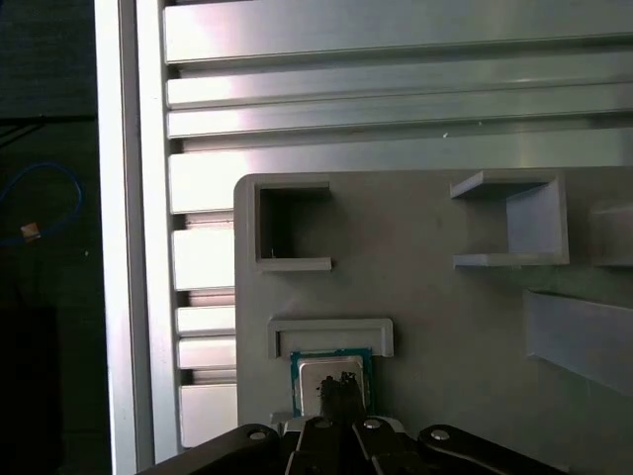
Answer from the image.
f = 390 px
Between the spot at (467, 306) and the spot at (34, 58), the one that lies farther from the camera is the spot at (34, 58).
The real-world distance between the spot at (467, 306) and the spot at (151, 37) is approximately 21cm.
The image puts the spot at (575, 142) at a depth of 20cm.
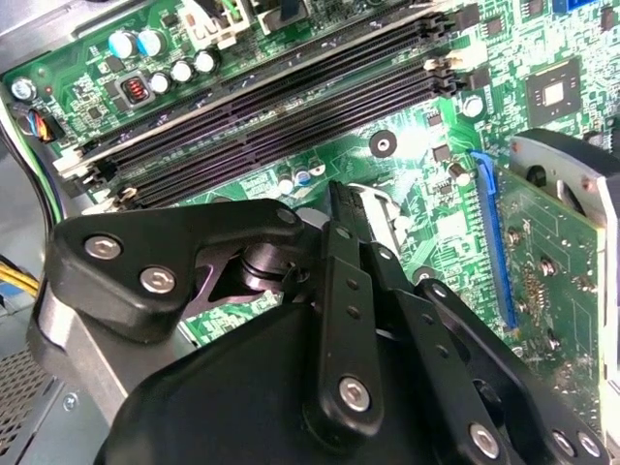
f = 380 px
Between the spot at (310, 409) and the spot at (435, 150), the one that lies farther from the camera is the spot at (435, 150).
The real-world distance between the spot at (310, 409) and the spot at (45, 31) is approximately 16cm.
The image puts the spot at (200, 128) at a depth of 15cm.
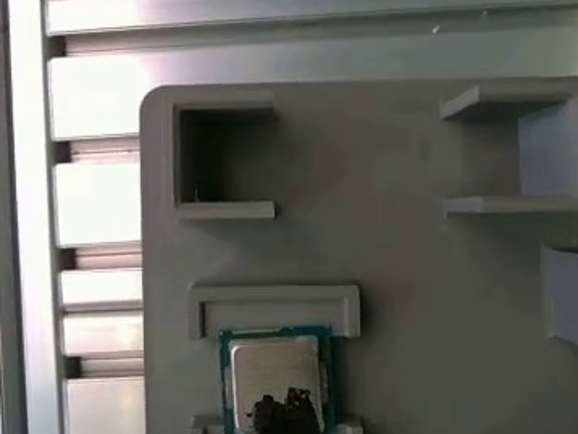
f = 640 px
Between the spot at (275, 412) and the spot at (2, 160), the one that lies farther from the camera is the spot at (2, 160).
The real-world distance between the spot at (159, 204) and the spot at (314, 178) is approximately 6cm.
The image puts the spot at (159, 204) at a depth of 23cm.
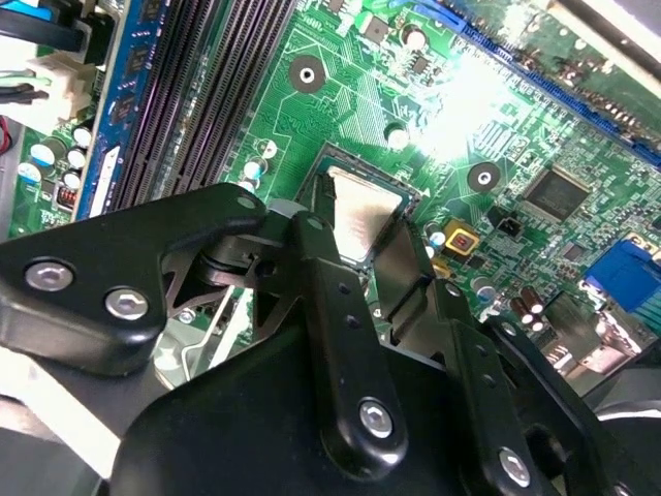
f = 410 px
The real-world distance between the spot at (495, 205) and the spot at (460, 176) is approximately 2cm.
The image puts the spot at (602, 109) at a depth of 11cm.
